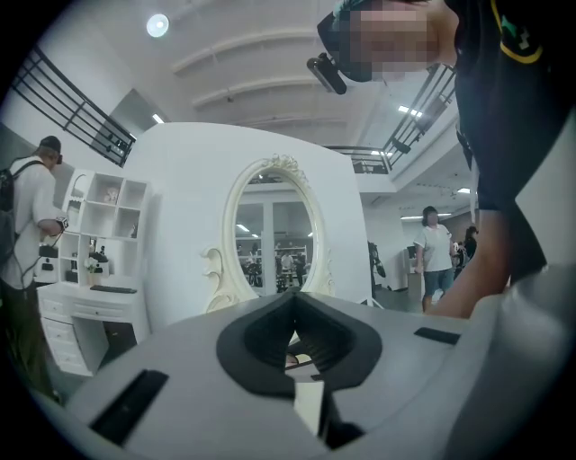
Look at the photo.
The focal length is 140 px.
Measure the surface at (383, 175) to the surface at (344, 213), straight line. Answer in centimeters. 286.9 cm
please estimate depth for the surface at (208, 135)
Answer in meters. 1.360 m
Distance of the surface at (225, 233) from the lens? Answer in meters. 0.370 m
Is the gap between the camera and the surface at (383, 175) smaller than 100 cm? No
